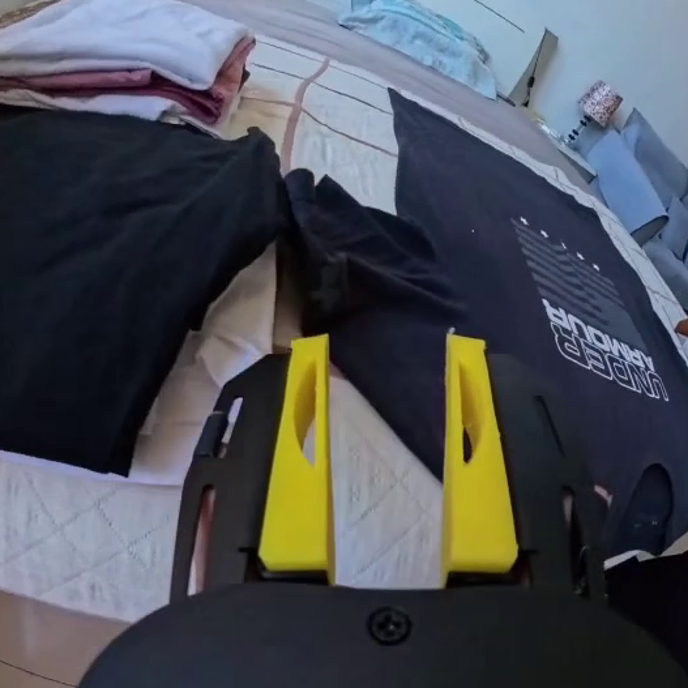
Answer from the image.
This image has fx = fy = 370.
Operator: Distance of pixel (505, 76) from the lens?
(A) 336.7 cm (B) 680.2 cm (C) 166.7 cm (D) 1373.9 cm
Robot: (C)
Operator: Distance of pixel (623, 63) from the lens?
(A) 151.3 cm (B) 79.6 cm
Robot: (A)
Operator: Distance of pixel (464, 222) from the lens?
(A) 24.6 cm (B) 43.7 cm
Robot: (B)
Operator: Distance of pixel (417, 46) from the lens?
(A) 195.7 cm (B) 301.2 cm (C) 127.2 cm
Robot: (C)
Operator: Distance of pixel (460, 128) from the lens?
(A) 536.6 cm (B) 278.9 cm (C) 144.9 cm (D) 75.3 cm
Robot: (D)
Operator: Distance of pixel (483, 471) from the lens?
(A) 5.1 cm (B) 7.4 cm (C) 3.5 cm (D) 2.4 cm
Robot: (B)
